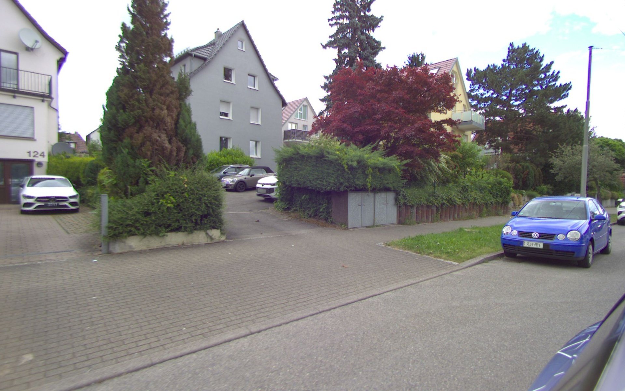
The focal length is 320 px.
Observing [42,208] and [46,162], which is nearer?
[42,208]

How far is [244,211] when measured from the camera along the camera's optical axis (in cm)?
1247

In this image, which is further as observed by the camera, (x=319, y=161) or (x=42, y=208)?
(x=42, y=208)

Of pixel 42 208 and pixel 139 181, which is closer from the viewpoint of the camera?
pixel 139 181

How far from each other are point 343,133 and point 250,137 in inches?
570

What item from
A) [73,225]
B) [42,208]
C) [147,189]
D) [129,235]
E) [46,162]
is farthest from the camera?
[46,162]

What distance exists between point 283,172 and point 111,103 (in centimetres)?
652

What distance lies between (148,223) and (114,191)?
4.21 ft

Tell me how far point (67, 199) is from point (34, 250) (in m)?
7.23

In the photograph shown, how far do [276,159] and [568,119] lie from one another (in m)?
29.5

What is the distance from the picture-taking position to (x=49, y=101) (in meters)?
16.8

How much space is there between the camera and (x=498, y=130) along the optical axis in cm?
3280

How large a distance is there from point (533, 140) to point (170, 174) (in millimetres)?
36524

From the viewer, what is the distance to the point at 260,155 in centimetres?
2851

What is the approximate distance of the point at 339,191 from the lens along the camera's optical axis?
1120cm

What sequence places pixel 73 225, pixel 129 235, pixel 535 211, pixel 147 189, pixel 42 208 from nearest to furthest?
pixel 129 235 < pixel 147 189 < pixel 535 211 < pixel 73 225 < pixel 42 208

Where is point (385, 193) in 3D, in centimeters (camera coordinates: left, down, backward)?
(-288, 5, -1207)

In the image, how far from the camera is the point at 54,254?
625 centimetres

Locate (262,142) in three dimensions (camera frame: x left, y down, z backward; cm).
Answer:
(406, -418, -2866)

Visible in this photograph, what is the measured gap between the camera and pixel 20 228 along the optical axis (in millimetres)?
9238

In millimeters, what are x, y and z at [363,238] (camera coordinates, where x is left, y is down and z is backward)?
(-1541, 1263, -9064)

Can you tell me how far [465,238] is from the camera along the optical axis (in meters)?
9.04

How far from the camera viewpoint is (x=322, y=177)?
1113 cm
